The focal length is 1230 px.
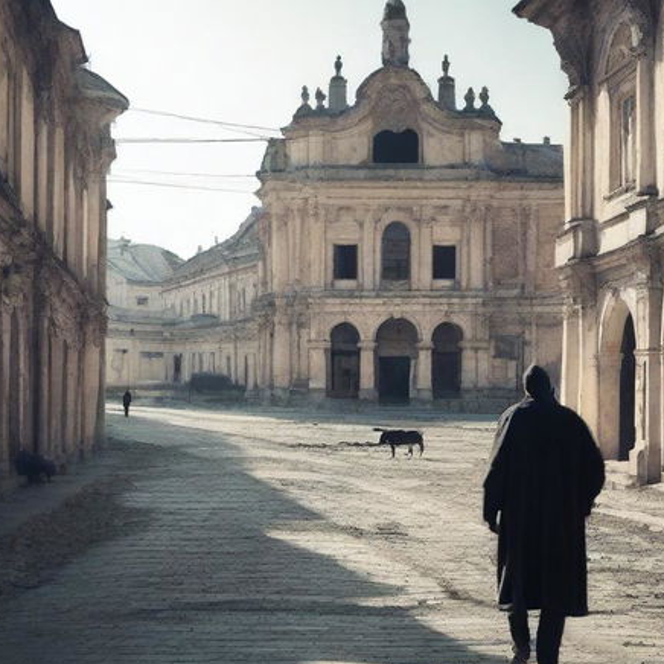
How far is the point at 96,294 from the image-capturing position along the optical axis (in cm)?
3135

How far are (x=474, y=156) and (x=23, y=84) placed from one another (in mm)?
35116

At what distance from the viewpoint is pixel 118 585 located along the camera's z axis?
9.88 meters

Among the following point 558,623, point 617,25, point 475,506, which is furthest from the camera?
point 617,25

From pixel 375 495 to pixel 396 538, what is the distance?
5031 millimetres

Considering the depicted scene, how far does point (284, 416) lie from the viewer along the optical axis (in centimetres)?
4762

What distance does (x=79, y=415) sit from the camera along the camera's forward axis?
26731 mm

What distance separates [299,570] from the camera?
1067 centimetres

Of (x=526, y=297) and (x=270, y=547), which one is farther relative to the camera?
(x=526, y=297)

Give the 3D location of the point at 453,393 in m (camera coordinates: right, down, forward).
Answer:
(5.32, 2.71, 53.89)

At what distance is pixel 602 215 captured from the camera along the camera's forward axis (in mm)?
21469

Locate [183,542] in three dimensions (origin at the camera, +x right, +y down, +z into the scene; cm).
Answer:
(-148, 211, 1247)

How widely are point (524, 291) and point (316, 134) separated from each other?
11.3 metres

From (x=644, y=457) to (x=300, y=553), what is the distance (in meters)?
8.75

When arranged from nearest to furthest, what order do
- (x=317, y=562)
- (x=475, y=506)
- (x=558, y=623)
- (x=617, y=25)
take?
(x=558, y=623) → (x=317, y=562) → (x=475, y=506) → (x=617, y=25)

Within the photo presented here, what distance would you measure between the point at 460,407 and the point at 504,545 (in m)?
44.8

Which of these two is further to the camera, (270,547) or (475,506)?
(475,506)

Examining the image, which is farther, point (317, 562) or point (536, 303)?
point (536, 303)

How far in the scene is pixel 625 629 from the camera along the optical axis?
26.8 feet

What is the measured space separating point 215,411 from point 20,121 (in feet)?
119

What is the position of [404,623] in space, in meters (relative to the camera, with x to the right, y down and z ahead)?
(0.49, 1.96, 8.33)

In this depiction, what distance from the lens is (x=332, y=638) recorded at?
7.78 metres

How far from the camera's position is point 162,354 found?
264 ft
